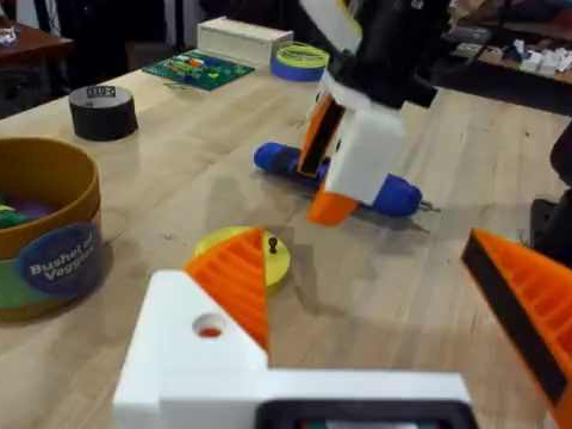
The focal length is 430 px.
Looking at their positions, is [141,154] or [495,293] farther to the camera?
[141,154]

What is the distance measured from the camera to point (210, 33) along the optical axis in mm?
942

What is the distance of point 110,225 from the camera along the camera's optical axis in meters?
0.438

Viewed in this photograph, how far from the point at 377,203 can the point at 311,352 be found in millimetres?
207

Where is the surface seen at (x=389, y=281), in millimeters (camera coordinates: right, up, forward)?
(98, -64, 417)

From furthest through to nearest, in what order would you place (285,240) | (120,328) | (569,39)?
(569,39) > (285,240) > (120,328)

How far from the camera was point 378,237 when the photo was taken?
47.1 centimetres

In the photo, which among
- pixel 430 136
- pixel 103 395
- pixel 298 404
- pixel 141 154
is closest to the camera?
pixel 298 404

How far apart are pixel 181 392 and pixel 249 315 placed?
50 mm

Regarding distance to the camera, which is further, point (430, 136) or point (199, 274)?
point (430, 136)

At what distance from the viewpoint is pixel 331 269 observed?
420 mm

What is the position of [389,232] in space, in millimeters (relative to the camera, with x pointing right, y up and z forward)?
(112, -20, 480)

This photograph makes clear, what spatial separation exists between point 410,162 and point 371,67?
0.366 meters

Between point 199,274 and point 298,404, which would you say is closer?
point 298,404

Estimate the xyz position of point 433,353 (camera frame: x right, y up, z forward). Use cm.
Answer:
(11.8, -11.2, 35.4)

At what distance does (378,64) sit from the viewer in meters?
0.280

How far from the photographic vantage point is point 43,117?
0.616 meters

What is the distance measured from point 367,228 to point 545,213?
20.9cm

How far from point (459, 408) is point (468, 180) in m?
0.544

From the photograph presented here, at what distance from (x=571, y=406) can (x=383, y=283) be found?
273 millimetres

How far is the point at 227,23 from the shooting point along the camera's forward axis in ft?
3.176

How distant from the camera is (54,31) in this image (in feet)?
7.922

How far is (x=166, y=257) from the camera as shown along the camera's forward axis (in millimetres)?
407
